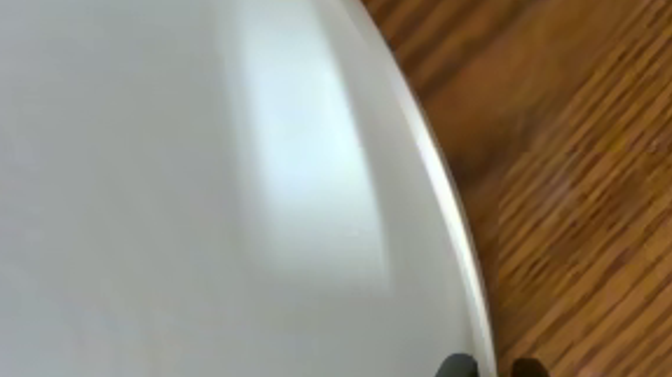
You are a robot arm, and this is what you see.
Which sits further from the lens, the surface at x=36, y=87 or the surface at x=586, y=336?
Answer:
The surface at x=36, y=87
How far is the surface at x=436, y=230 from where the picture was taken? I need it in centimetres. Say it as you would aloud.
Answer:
Eleven centimetres
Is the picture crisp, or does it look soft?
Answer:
The picture looks rather soft and blurry, with little fine detail.
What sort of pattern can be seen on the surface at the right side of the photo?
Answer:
It has streaky wood grain with darker lines running through it.
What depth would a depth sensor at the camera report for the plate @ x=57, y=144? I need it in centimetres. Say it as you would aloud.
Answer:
Fourteen centimetres
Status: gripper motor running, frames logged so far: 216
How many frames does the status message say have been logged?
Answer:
The status message says 216 frames have been logged so far.
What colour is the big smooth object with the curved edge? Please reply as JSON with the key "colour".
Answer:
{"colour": "white"}
